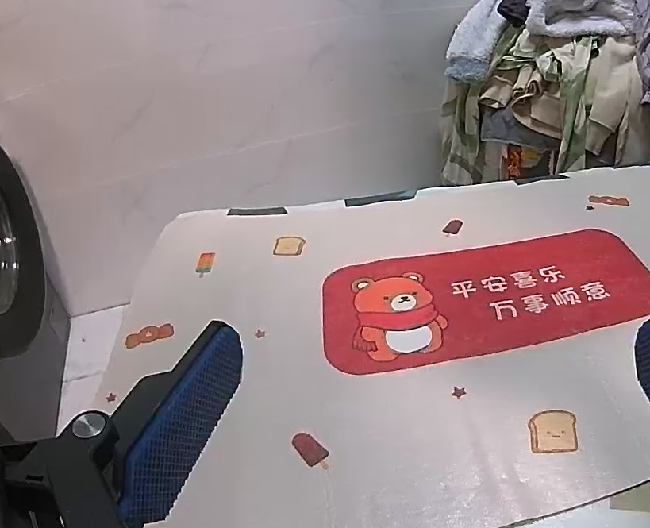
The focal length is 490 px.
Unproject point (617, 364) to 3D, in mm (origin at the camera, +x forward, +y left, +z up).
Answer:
(400, -269, -106)

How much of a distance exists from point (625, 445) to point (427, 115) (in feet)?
3.90

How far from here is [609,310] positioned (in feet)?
1.50

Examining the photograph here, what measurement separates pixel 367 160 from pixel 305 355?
3.263 ft

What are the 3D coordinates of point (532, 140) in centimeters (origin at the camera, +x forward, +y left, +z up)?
(99.9, -46.3, 27.4)

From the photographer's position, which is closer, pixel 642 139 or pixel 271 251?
pixel 271 251

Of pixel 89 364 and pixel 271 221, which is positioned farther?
pixel 89 364

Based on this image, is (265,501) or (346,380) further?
(346,380)

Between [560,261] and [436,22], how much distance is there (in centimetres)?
94.7

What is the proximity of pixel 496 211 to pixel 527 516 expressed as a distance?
448 mm

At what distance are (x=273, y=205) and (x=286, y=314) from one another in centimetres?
88.9

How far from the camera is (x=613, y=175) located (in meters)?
0.68

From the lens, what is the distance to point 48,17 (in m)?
0.97

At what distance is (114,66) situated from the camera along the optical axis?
1.09 m

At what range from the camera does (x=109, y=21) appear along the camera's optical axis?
1025mm

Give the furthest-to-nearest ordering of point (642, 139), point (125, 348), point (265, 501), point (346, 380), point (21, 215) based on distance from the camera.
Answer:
point (21, 215) > point (642, 139) > point (125, 348) > point (346, 380) > point (265, 501)

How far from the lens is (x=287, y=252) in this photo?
2.146 feet

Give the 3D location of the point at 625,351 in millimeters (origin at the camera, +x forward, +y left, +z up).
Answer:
(409, -285, -97)

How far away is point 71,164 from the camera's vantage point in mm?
1191

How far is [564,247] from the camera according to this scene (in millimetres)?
560

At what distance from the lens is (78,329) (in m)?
1.42

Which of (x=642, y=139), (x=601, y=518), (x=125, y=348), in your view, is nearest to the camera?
(x=601, y=518)

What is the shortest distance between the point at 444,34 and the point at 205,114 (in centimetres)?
69.9
